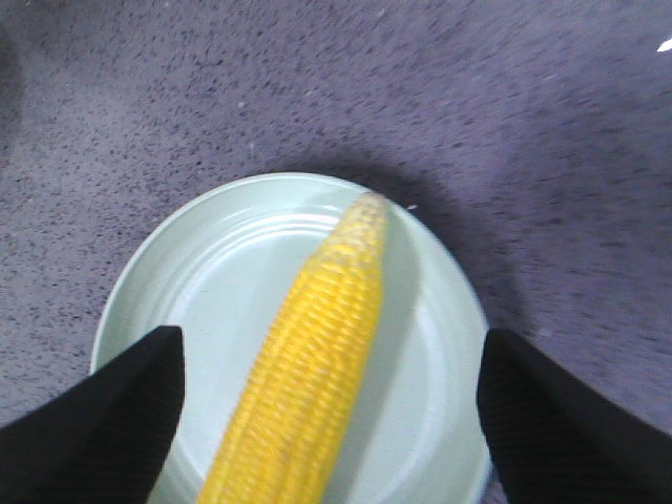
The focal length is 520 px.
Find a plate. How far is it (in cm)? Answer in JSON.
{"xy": [213, 273], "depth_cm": 27.2}
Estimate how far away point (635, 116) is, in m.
0.234
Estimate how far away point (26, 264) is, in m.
0.321
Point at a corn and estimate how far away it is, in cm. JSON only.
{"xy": [276, 457], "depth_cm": 20.7}
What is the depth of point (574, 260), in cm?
23.3
